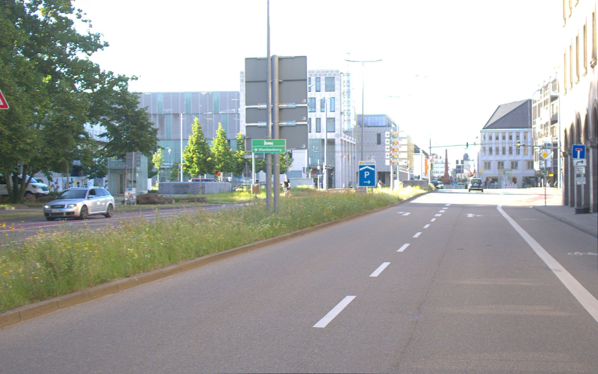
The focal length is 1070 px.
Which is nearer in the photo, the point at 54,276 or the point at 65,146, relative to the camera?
the point at 54,276

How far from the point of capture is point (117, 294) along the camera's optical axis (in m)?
13.3

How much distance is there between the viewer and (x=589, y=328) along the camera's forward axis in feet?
37.0

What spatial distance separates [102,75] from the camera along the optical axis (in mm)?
67154

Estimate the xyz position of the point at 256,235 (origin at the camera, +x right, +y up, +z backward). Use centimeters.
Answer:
(-89, -113, -2336)

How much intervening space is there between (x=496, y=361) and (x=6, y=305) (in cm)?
522

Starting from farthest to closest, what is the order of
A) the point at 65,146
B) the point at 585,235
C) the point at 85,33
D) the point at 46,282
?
1. the point at 85,33
2. the point at 65,146
3. the point at 585,235
4. the point at 46,282

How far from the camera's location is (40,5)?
67801mm

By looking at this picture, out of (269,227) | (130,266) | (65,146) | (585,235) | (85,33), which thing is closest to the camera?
(130,266)

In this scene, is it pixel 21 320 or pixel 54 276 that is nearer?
pixel 21 320

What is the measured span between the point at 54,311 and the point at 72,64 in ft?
182

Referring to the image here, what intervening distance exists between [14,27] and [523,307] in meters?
52.6

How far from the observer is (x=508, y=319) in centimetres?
1178

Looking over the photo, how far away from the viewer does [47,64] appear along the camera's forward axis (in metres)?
68.8

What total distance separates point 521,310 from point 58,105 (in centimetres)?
5237

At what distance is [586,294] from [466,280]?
222 cm

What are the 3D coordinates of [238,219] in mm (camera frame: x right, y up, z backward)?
(-1490, -924, -27092)

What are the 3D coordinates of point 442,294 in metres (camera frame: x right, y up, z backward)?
(1.96, -1.48, -14.36)

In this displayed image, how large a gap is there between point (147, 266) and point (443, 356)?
7.06 meters

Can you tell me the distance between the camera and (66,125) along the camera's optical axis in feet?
190

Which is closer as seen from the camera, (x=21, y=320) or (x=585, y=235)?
(x=21, y=320)

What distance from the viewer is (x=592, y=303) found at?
532 inches

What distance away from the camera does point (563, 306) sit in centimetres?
1320
